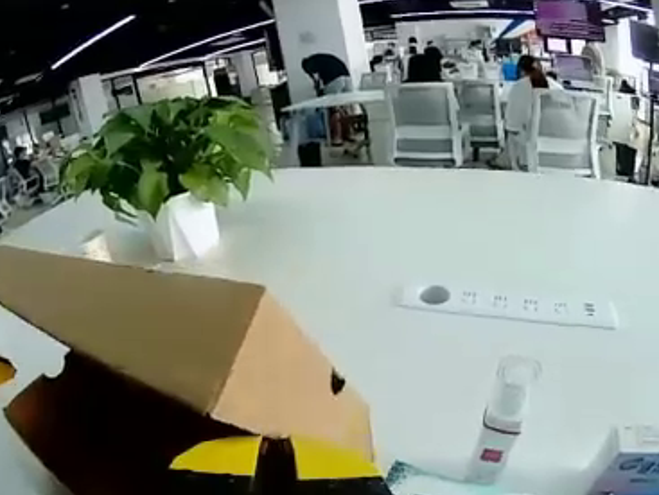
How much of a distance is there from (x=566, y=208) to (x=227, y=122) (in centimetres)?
67.3

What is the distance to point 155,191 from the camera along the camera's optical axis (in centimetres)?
50.7

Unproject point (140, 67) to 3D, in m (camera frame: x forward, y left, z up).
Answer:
(5.381, 3.107, 3.154)

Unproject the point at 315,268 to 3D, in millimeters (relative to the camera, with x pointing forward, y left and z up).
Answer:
(584, 22, -32)

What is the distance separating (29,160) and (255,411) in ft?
20.95

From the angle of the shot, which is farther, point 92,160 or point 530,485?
point 92,160

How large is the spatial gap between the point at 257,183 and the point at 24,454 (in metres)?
0.91

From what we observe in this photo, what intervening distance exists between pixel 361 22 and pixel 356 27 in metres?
0.27

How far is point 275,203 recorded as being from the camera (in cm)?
88.6

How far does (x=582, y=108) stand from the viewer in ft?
5.79

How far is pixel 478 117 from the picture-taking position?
8.715ft

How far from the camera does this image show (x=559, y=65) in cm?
245.9

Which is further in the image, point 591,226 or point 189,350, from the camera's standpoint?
point 591,226

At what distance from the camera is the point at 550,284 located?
1.498 feet

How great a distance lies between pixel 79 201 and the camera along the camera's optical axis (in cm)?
137.5

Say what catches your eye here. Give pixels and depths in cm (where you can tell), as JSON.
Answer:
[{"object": "small carton", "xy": [654, 460]}, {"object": "spray bottle", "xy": [505, 415], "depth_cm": 19.9}, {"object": "lid", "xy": [135, 316], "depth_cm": 11.1}]

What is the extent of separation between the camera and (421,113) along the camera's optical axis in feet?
7.51

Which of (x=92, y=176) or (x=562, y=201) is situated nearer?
(x=92, y=176)
